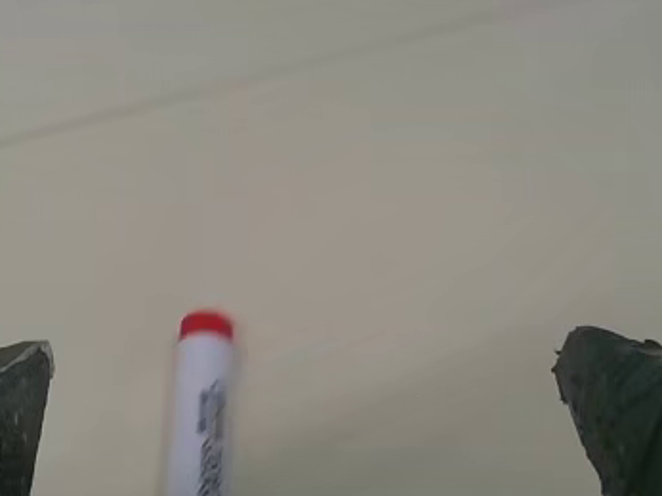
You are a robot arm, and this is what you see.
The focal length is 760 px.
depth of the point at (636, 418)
About 8.7cm from the camera.
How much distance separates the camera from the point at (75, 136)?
24.3cm, roughly.
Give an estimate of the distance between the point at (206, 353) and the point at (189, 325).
approx 0.9cm
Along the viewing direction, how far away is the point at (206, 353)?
The depth is 18.7cm.
